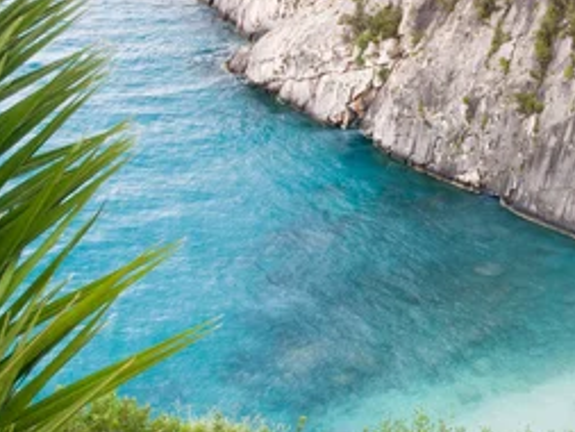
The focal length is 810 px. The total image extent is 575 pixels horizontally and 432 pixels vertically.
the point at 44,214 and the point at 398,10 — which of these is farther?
the point at 398,10

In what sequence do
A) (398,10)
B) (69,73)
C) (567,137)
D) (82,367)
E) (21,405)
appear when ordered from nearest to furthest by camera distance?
1. (21,405)
2. (69,73)
3. (82,367)
4. (567,137)
5. (398,10)

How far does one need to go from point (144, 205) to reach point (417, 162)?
10491 mm

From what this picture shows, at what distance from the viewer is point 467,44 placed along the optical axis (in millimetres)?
31482

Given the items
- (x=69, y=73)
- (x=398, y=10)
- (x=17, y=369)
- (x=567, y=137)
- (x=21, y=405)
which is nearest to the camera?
(x=17, y=369)

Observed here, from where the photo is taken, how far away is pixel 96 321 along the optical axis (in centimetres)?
204

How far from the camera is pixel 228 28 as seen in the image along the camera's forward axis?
159 ft

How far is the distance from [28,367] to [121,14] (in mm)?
51220

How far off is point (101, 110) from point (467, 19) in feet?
54.6

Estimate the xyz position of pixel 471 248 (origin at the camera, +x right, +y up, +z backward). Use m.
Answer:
(6.20, -1.14, -26.90)

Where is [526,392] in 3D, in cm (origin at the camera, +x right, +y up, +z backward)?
(626, -465, -2093)

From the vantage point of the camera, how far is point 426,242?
27.5 meters

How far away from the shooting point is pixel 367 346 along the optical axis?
23.2m

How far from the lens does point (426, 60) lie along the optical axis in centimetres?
3268

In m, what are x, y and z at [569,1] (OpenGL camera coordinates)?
(10.41, 7.99, -28.31)

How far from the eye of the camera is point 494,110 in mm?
29860

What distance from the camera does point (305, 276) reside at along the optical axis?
2642cm

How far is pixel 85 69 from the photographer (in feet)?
8.29

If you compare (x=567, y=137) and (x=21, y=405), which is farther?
(x=567, y=137)

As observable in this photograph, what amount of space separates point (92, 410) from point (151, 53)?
34351 mm

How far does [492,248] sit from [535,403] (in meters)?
7.34

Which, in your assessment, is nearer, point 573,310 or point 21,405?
point 21,405

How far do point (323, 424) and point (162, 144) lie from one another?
17.4 meters
